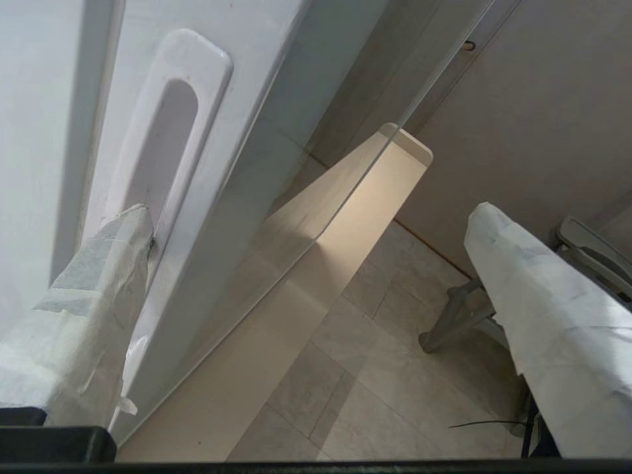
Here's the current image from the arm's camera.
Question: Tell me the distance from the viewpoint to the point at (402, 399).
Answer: It's 183.0 centimeters away.

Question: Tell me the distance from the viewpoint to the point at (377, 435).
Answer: It's 166.0 centimeters away.

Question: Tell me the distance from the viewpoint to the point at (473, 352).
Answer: It's 227.3 centimeters away.

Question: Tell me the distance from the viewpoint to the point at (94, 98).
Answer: It's 12.3 centimeters away.

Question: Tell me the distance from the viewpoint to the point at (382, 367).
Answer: It's 187.7 centimeters away.

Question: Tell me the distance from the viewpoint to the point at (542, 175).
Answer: It's 218.6 centimeters away.

